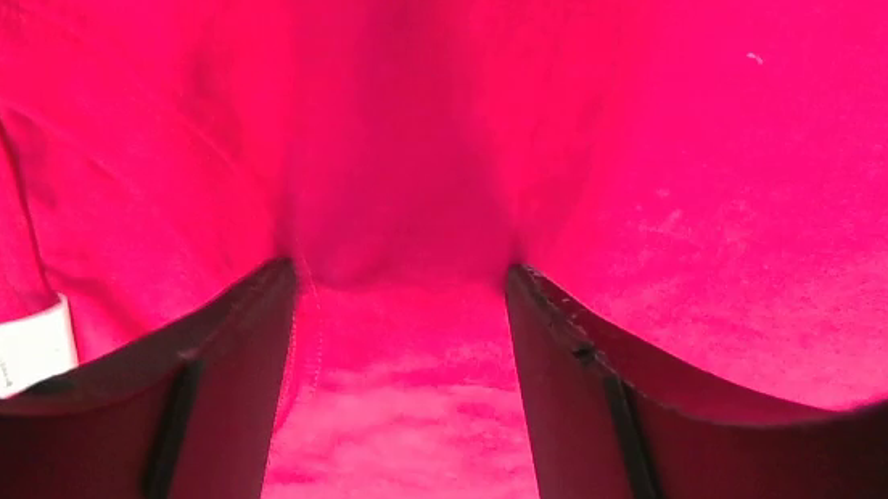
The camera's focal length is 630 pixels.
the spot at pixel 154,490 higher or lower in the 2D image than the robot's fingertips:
lower
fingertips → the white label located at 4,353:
10.8 centimeters
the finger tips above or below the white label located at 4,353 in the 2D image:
above
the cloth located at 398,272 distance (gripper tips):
0.6 centimeters
